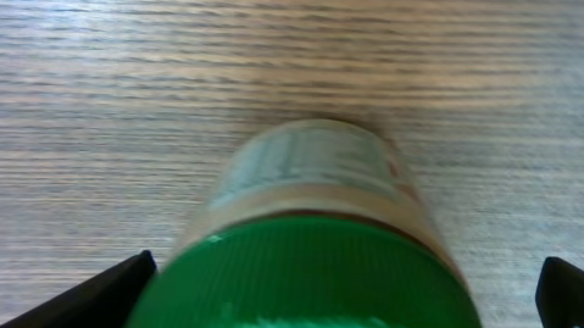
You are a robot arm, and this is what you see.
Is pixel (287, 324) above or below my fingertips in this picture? Pixel (287, 324) appears below the fingertips in the picture.
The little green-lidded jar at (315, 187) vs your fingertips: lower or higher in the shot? In the shot, the little green-lidded jar at (315, 187) appears higher than the fingertips.
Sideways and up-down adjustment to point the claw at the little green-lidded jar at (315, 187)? I'd say 0.01m left and 0.03m up.
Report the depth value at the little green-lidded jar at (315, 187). Its depth is about 0.08m.
